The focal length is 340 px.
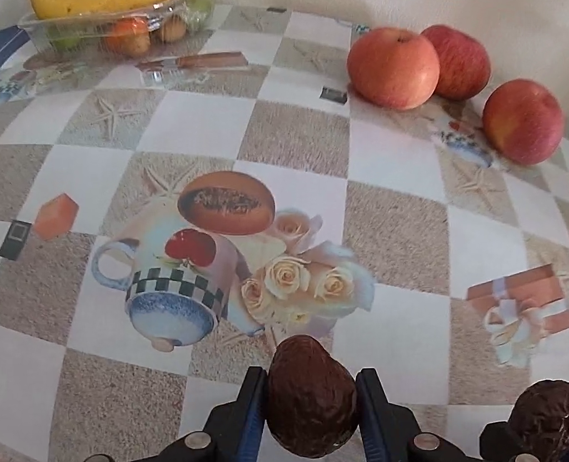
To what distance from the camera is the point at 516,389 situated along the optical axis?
0.150m

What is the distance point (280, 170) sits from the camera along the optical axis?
0.198m

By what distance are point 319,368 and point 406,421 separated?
33 mm

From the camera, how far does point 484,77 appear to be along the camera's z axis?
0.251 meters

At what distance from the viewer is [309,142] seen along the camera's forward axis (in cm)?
21.1

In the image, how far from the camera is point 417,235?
7.39 inches

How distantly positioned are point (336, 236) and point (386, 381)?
8.0cm

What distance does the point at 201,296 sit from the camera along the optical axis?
0.516 ft

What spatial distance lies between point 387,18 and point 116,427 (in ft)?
1.415

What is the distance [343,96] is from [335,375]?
214 millimetres

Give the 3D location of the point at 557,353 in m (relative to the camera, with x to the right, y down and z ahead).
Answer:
(0.182, 0.074, 0.163)

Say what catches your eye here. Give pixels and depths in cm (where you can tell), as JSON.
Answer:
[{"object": "dark brown avocado", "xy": [310, 398], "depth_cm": 9.3}, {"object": "clear plastic tray", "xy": [124, 25]}]

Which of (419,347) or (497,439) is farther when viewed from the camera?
(419,347)

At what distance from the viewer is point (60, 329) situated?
0.458 feet

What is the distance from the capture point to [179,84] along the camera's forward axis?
0.764ft

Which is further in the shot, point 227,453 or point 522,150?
point 522,150

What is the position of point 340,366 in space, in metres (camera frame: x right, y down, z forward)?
(0.019, 0.045, 0.106)
